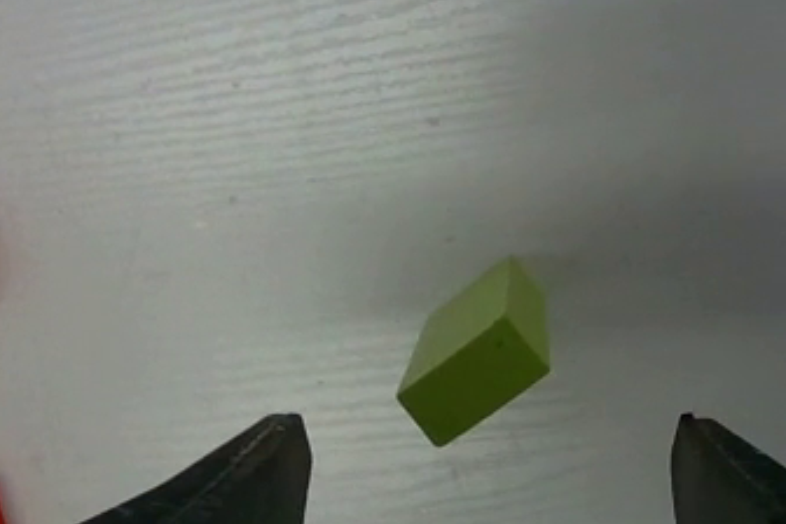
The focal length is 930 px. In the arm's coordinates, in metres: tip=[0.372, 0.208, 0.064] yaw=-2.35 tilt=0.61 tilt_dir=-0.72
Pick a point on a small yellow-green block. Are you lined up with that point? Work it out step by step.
Small yellow-green block: pixel (476, 352)
Going straight down, the gripper lands at: (490, 407)
Error right in the picture: about -0.002 m
Error up in the picture: about 0.011 m
Picture right, in the arm's axes = (cos(yaw), sin(yaw)) = (cos(-2.35), sin(-2.35)) = (-0.703, -0.711)
Picture up, in the arm's axes = (-sin(yaw), cos(yaw)) = (0.711, -0.703)
Move = error right * picture right + error up * picture up = -0.002 * (-0.703, -0.711) + 0.011 * (0.711, -0.703) = (0.009, -0.006) m
Target = tip + move = (0.372, 0.208) + (0.009, -0.006) = (0.381, 0.202) m
Length of the move = sqrt(0.009^2 + (-0.006)^2) = 0.011 m
Lined up (within 0.02 m)? 0.011 < 0.02, so yes
